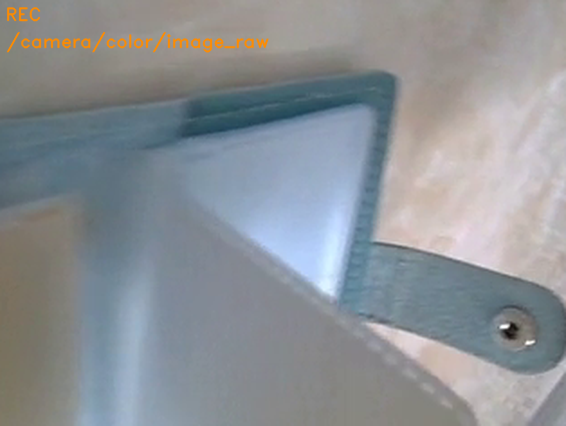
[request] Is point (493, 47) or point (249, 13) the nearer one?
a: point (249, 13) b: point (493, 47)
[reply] a
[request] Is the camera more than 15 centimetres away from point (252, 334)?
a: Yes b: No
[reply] b
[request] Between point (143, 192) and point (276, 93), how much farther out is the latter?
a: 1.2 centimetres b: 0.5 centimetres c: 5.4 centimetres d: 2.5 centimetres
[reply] d
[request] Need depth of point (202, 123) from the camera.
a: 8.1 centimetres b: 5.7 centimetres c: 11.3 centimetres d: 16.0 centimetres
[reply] c
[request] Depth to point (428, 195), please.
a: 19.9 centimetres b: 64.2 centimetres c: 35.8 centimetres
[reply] a
